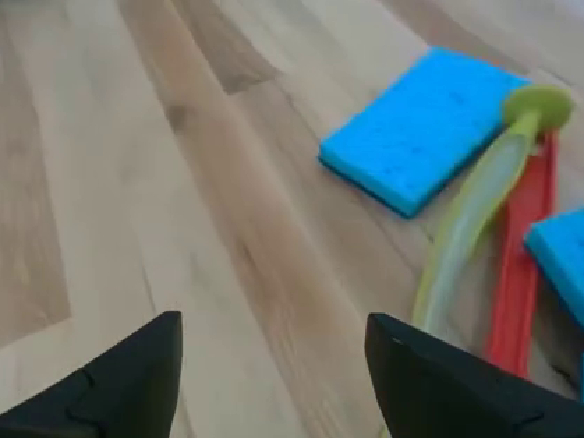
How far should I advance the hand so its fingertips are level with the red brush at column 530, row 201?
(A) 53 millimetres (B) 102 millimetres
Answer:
B
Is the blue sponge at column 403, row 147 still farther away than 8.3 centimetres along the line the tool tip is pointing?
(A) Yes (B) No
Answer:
A
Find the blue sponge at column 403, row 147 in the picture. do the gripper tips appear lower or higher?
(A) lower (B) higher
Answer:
A
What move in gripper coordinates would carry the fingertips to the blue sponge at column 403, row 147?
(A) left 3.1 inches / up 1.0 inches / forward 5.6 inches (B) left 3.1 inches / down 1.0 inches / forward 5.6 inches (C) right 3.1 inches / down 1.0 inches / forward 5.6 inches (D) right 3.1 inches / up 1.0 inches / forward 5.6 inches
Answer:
D
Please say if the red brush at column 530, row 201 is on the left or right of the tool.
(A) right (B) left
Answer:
A
